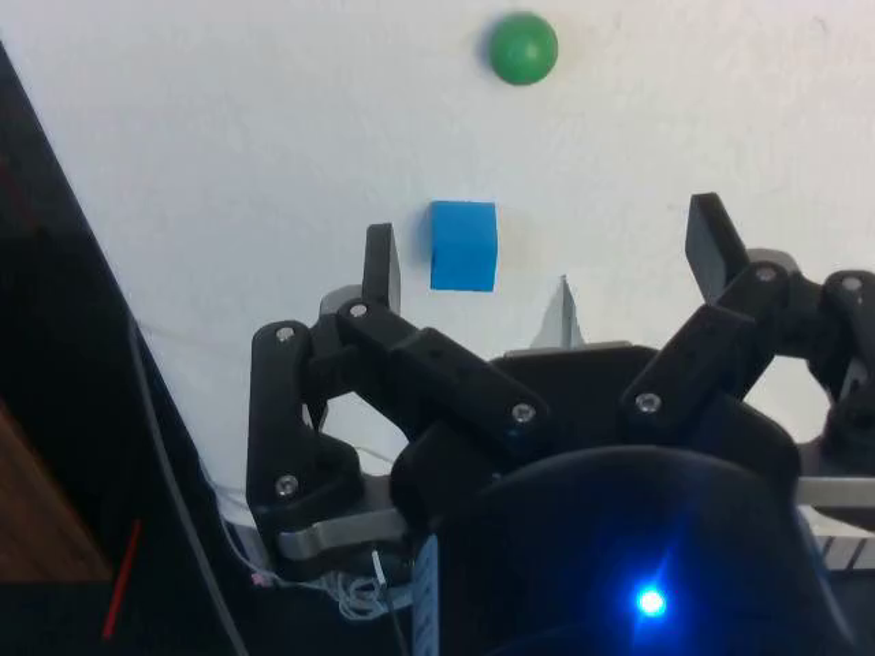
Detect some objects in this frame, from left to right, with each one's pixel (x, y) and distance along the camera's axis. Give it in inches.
red stick: [123, 577], 44.1 in
blue cube: [464, 234], 24.1 in
green ball: [522, 47], 20.2 in

